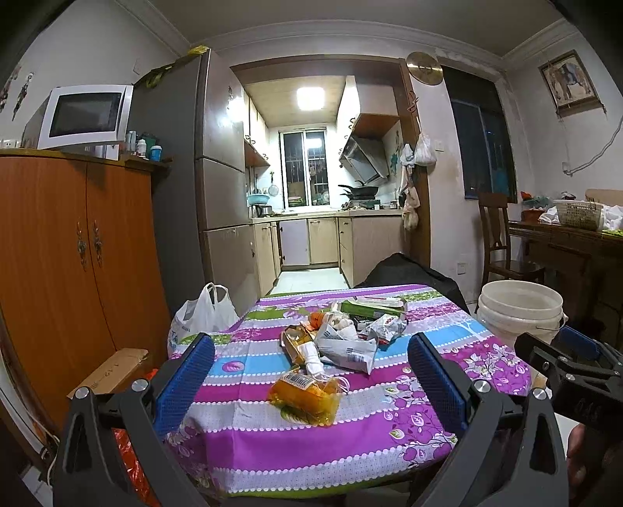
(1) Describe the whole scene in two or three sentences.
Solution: A table with a colourful cloth stands in a home interior, with a small heap of wrappers and packages on it. Behind it are a tall grey fridge, a wooden cabinet with a microwave on top, and an opening into a lit kitchen. A wooden chair and a white bucket are on the right, and dark gripper arms with blue pads reach in from the bottom.
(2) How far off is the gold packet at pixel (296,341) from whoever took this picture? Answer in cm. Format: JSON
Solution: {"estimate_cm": 43.9}
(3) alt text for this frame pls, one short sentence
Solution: A two-jaw gripper faces a table piled with packaging, with a kitchen visible behind it.
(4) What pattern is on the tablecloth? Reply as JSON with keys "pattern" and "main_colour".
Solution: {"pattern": "stripes with flowers", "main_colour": "purple"}
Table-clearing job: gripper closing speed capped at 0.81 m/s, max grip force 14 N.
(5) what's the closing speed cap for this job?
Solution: The gripper closing speed is capped at 0.81 m/s.
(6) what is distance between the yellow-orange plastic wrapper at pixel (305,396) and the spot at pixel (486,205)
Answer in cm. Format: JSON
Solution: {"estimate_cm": 184.1}
